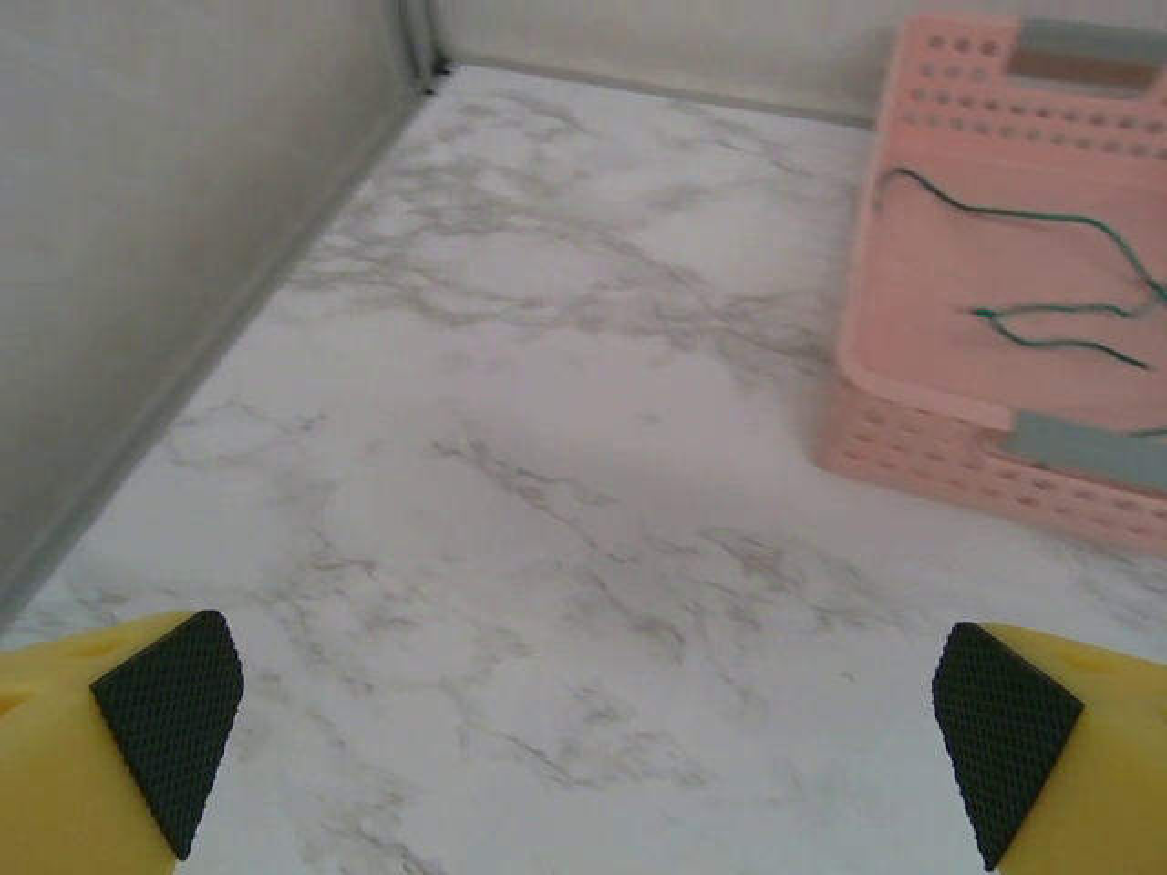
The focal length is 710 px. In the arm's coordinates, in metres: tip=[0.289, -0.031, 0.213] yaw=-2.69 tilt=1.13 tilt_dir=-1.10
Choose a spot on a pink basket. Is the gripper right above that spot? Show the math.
Pink basket: at (958, 414)
Where the gripper would land: (605, 835)
Gap right in the picture ≈ 0.130 m
Gap up in the picture ≈ 0.128 m
Picture right, in the arm's axes = (cos(yaw), sin(yaw)) = (cos(-2.69), sin(-2.69)) = (-0.900, -0.436)
Picture up, in the arm's axes = (-sin(yaw), cos(yaw)) = (0.436, -0.900)
Move = gap right × picture right + gap up × picture up = 0.130 × (-0.900, -0.436) + 0.128 × (0.436, -0.900) = (-0.061, -0.172) m
Goal = tip + move = (0.289, -0.031) + (-0.061, -0.172) = (0.228, -0.203) m
Length of the move = √((-0.061)² + (-0.172)²) = 0.182 m
Lined up (within 0.02 m)? 0.182 ≥ 0.02, so no
